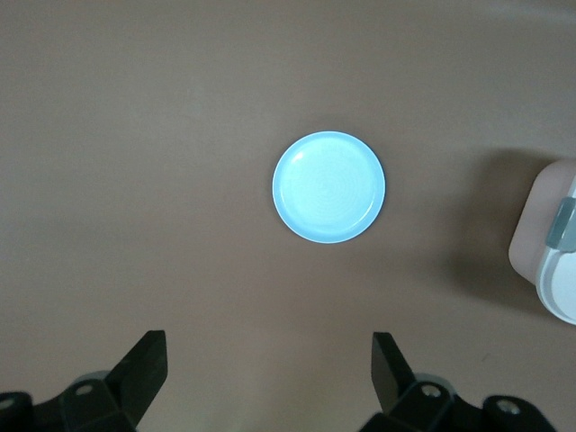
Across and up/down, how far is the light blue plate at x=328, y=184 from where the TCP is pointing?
Shift 0.074 meters right and 0.085 meters up.

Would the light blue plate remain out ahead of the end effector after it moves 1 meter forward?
no

